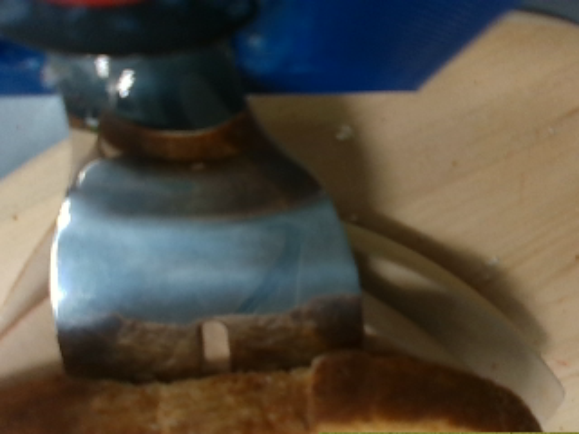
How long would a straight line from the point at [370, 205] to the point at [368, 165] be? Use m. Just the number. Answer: 0.008
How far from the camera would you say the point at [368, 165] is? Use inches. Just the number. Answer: 4.2
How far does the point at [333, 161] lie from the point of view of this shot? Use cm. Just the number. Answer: 10.5
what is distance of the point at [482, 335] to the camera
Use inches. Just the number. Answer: 4.0
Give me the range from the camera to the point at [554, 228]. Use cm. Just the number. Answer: 11.3
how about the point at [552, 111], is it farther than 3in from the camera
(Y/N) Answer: Y
